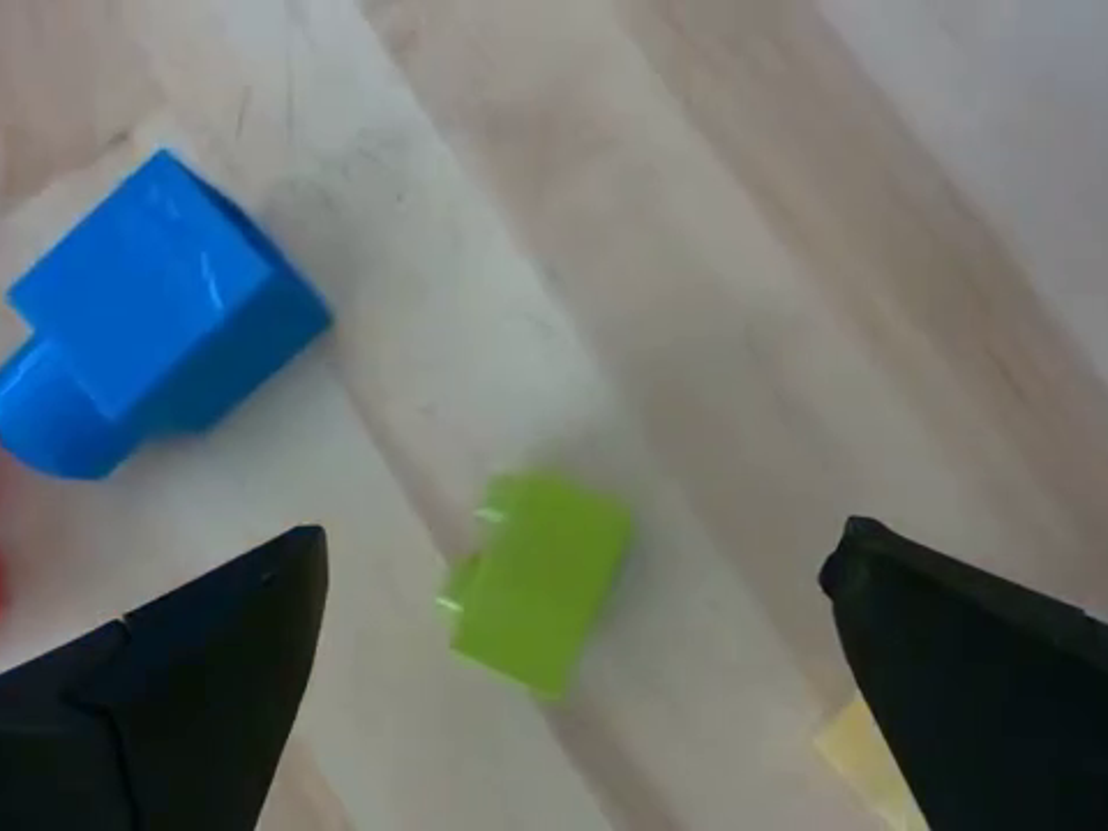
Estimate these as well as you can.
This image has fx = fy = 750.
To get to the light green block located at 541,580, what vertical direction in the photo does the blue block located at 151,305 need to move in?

down

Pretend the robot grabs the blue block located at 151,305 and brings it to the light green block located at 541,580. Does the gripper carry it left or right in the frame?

right

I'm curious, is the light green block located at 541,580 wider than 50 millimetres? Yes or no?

no

